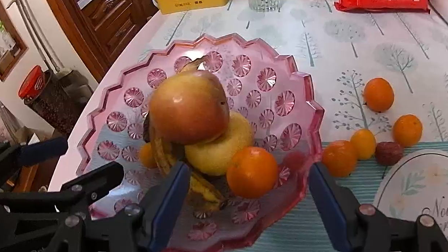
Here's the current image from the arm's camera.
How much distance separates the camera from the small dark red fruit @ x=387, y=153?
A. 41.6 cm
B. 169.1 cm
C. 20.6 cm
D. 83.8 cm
C. 20.6 cm

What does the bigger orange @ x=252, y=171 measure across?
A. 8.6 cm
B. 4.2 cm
B. 4.2 cm

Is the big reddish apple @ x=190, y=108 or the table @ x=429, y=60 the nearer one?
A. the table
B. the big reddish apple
B. the big reddish apple

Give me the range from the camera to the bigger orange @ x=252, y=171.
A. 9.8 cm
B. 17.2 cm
B. 17.2 cm

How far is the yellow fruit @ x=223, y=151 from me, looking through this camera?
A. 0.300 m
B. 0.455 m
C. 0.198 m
C. 0.198 m

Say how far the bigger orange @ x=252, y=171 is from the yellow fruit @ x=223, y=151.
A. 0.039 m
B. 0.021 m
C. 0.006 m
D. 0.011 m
A. 0.039 m

